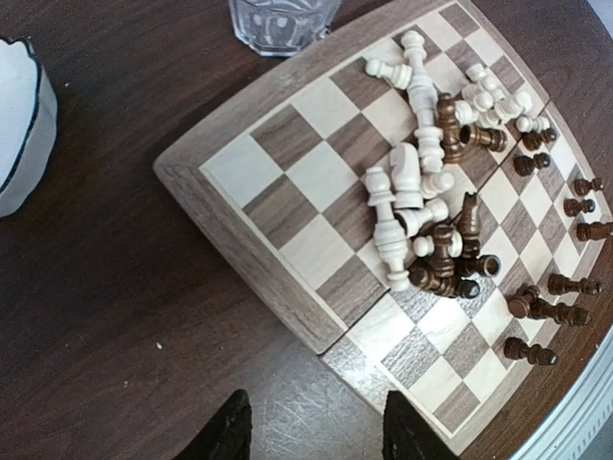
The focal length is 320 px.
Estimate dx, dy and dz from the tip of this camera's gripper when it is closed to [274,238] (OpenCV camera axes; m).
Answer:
(-0.023, -0.054, 0.078)

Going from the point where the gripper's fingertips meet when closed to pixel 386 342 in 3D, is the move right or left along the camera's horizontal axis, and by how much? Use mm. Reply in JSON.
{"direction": "right", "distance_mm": 41}

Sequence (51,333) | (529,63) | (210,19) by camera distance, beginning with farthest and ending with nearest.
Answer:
(529,63) > (210,19) > (51,333)

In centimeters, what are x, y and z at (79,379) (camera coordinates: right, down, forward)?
(-16.2, 9.6, 16.6)

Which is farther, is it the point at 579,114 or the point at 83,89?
the point at 579,114

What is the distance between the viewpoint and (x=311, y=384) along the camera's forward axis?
196 mm

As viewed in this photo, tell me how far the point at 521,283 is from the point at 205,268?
0.218 metres

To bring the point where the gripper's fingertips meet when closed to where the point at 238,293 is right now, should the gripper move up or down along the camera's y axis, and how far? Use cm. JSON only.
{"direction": "up", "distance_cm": 2.0}

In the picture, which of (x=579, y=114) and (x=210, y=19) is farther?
(x=579, y=114)

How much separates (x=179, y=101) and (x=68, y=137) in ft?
0.281

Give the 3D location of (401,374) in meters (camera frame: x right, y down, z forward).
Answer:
(0.053, 0.082, 0.181)

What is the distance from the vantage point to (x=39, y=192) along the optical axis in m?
0.166

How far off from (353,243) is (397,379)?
87mm

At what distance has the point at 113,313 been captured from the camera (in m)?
0.175

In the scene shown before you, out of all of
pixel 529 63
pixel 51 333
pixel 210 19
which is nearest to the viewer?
pixel 51 333

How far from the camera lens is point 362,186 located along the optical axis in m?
0.181

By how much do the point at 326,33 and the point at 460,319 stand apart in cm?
21.3

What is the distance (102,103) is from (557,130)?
363 millimetres

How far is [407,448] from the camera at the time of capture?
6.7 centimetres

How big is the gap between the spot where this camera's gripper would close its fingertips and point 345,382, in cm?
9.0

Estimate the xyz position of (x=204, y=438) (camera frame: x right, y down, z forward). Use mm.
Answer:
(-27, 48, 65)

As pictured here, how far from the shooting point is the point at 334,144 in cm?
17.9

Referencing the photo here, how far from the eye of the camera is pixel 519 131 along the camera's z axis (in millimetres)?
206

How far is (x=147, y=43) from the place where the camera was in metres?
0.184

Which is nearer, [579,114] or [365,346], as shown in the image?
[365,346]

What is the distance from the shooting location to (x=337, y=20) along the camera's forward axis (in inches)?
8.28

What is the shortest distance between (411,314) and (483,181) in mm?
102
